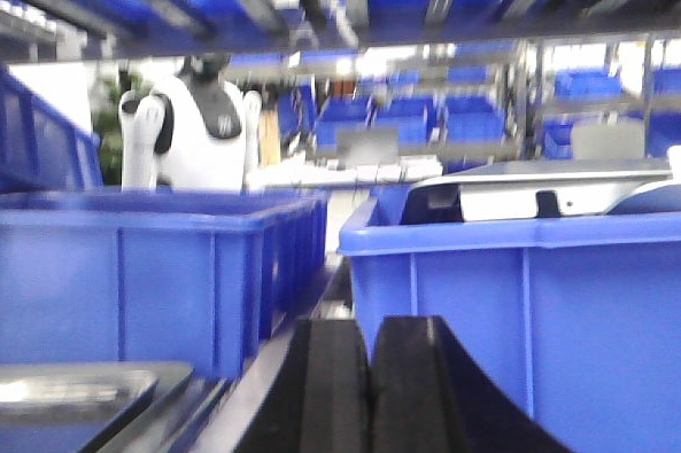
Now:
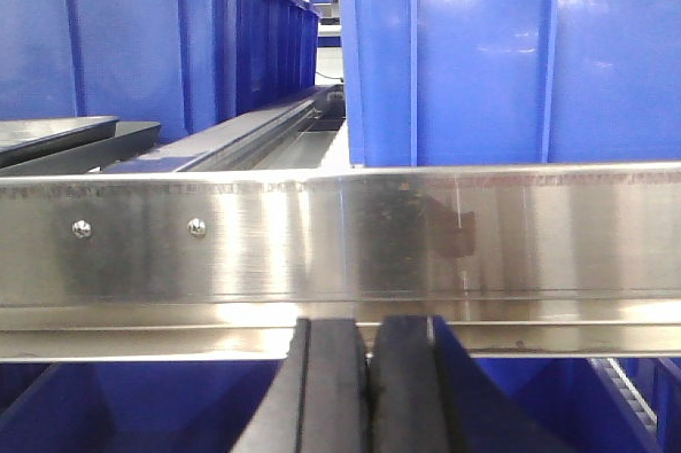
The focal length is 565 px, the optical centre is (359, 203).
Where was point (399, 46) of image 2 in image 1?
hidden
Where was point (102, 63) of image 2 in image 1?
[144, 311]
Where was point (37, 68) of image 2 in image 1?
[86, 315]
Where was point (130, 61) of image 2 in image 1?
[168, 309]
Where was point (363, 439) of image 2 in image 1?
on the gripper
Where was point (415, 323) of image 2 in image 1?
on the gripper
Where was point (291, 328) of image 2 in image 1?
out of view
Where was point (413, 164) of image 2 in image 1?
out of view
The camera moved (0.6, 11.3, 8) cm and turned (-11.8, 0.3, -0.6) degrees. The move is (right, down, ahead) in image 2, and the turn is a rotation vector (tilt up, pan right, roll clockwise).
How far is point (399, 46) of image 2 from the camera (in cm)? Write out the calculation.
Match in image 1: hidden, so can't triangulate
Depth ≈ 28.4 cm
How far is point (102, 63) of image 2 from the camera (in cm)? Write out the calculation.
Match in image 1: (144, 311)
Lens distortion: small
With the camera's turn undone = (144, 311) rotated by (11.8, -0.3, 0.6) degrees = (144, 191)
Disparity in y = 191 − 63 = 128 px
Pixels from centre = 191 − 203 = -12 px
Depth = (focal length × move down − pixels from centre × move ahead) / disparity = (565 × 11.3 − (-12) × 8) / 128 = (6384.5 − (-96)) / 128 = 6480.5 / 128 = 50.6 cm
